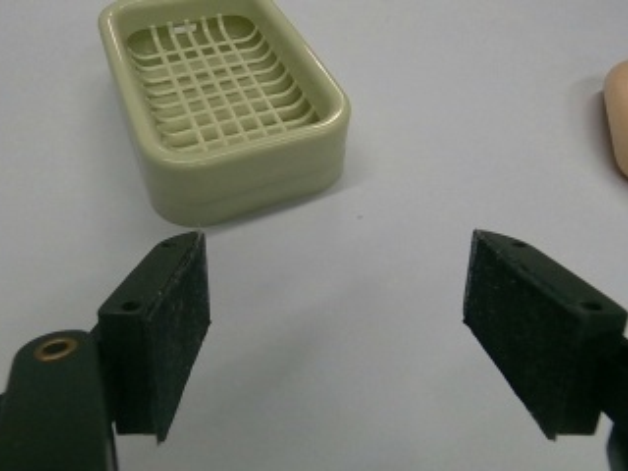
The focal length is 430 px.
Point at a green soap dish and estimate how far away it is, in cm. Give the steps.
Location: (236, 103)
Edge pixels: (127, 124), (323, 65)
Apparent size = sqrt((323 - 127)**2 + (124 - 65)**2) = 205 px
Real size ~ 8.6 cm
Depth = focal length * real size / apparent size = 430 * 8.6 / 205 = 18.0 cm
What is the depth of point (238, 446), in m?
0.127
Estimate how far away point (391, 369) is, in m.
0.143
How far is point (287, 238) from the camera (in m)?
0.171
